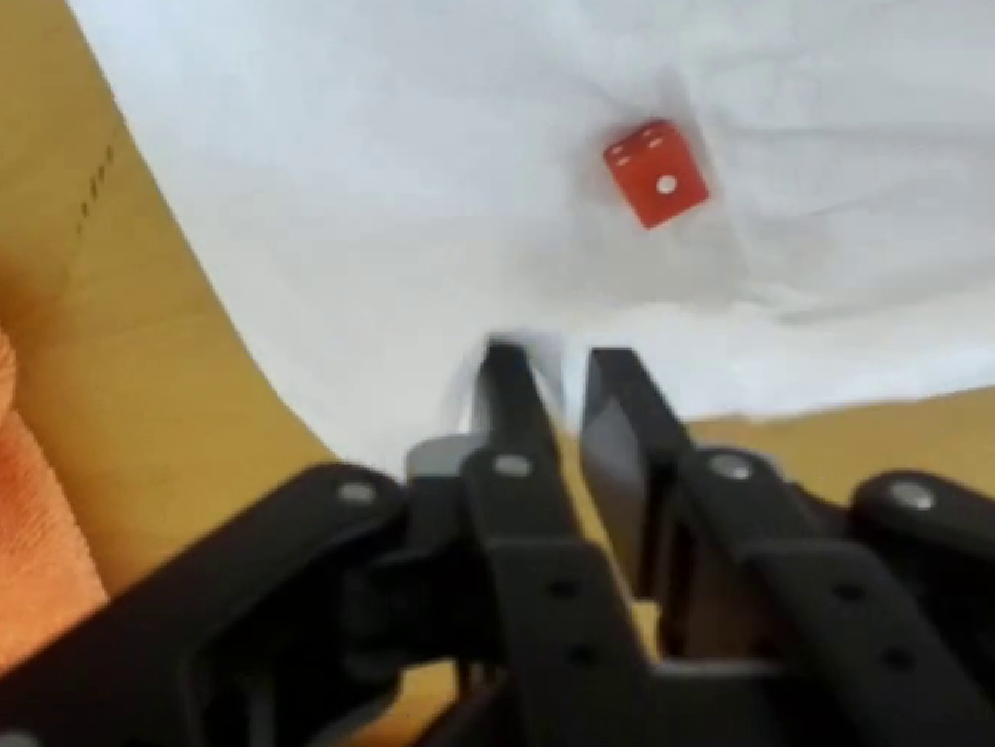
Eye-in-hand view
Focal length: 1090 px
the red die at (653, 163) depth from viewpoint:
22 cm
